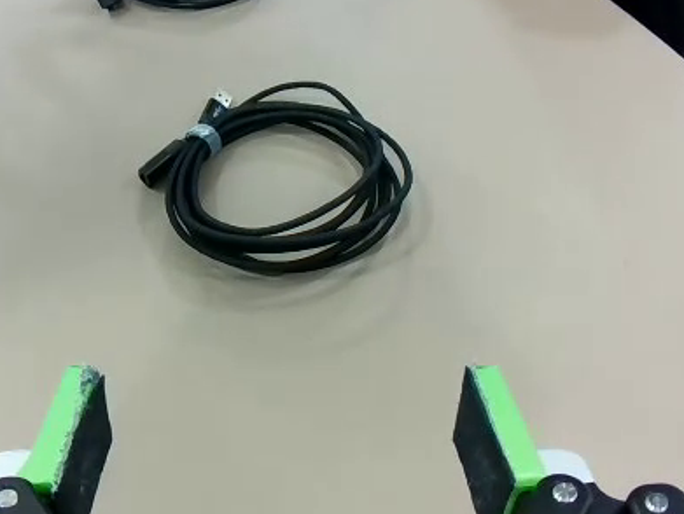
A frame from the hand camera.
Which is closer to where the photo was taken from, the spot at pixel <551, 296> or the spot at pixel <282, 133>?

the spot at pixel <551, 296>

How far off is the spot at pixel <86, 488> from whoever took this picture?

10.9 cm

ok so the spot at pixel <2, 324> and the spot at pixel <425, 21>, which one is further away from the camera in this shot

the spot at pixel <425, 21>

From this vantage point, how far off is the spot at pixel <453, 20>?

46.7 cm

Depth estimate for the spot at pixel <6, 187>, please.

36.7 cm

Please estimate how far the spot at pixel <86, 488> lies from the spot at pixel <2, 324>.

24.6 cm

